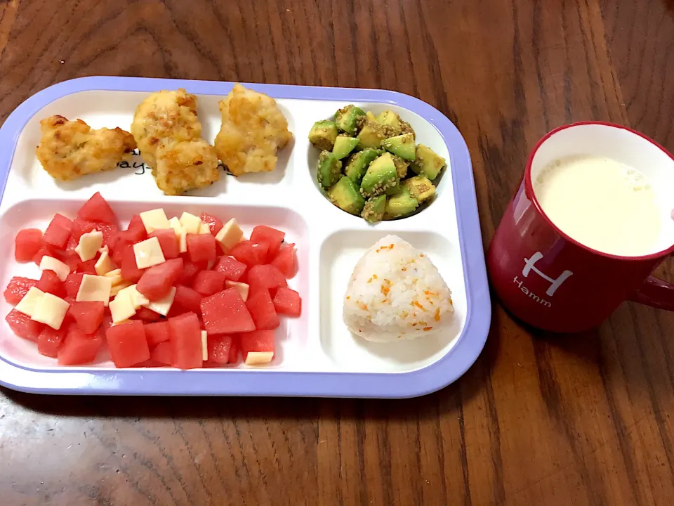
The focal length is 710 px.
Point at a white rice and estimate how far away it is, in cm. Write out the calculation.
Location: (397, 294)
Opposite edges: (349, 280), (453, 310)
Apparent span = sqrt((453 - 349)^2 + (310 - 280)^2) = 108 px
Real span ≈ 5.5 cm
Distance = focal length * real span / apparent span = 710 * 5.5 / 108 = 36.2 cm
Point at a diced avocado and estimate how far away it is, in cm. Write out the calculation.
Location: (379, 176)
Opposite edges: (365, 196), (392, 158)
Apparent span = sqrt((392 - 365)^2 + (196 - 158)^2) = 47 px
Real span ≈ 2.6 cm
Distance = focal length * real span / apparent span = 710 * 2.6 / 47 = 39.3 cm
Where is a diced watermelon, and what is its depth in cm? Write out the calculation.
Location: (226, 313)
Opposite edges: (201, 304), (254, 323)
Apparent span = sqrt((254 - 201)^2 + (323 - 304)^2) = 56 px
Real span ≈ 2.9 cm
Distance = focal length * real span / apparent span = 710 * 2.9 / 56 = 36.8 cm
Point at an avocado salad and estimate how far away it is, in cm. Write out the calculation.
Location: (373, 164)
Opposite edges: (312, 129), (432, 197)
Apparent span = sqrt((432 - 312)^2 + (197 - 129)^2) = 138 px
Real span ≈ 8.0 cm
Distance = focal length * real span / apparent span = 710 * 8.0 / 138 = 41.2 cm
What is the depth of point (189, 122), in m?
0.413
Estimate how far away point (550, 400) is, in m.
0.369
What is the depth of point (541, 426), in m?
0.362
